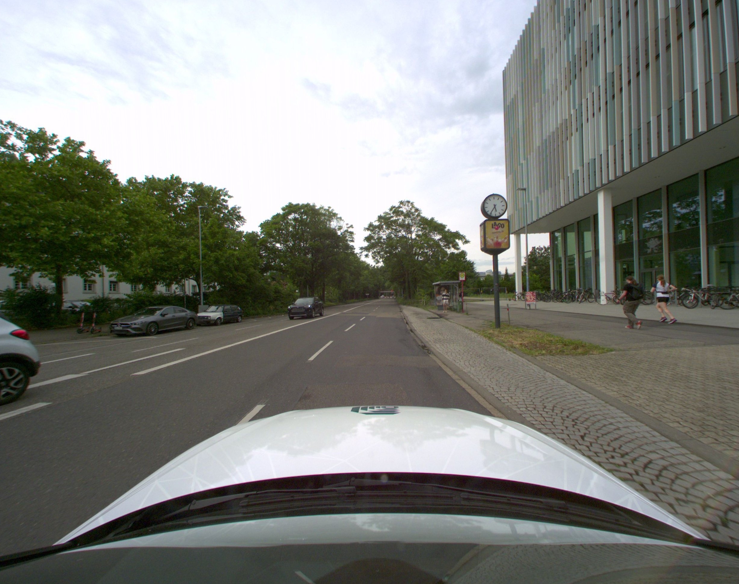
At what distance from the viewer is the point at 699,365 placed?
5.01 m

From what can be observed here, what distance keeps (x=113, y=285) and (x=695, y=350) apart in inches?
1981

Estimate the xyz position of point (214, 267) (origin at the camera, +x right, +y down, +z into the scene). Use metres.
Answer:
(-11.65, -1.82, 22.02)

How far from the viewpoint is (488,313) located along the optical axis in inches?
767

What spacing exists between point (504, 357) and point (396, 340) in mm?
4024

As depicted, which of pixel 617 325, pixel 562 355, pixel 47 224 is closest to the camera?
pixel 562 355

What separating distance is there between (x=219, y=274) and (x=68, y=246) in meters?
8.45

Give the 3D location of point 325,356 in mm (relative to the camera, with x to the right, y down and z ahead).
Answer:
(-1156, 1653, 7599)

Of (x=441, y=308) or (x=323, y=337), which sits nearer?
(x=323, y=337)

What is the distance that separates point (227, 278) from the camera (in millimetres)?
24550

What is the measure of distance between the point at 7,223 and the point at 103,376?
14193mm

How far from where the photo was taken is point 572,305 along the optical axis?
21037 mm

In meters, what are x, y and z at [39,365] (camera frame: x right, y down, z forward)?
(-5.55, 1.23, 4.91)

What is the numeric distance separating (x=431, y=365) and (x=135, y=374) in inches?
244

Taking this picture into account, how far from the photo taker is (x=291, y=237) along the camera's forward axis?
4034 cm

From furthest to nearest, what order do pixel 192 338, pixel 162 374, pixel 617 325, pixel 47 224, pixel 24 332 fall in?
pixel 47 224 > pixel 192 338 > pixel 617 325 > pixel 162 374 > pixel 24 332

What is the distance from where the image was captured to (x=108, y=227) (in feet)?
53.0

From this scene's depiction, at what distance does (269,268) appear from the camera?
4221 cm

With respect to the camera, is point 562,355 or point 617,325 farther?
point 617,325

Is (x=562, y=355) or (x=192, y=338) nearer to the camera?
(x=562, y=355)

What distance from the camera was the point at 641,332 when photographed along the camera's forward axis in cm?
871

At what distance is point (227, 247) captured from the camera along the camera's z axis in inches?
940

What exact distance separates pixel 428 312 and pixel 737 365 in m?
21.3
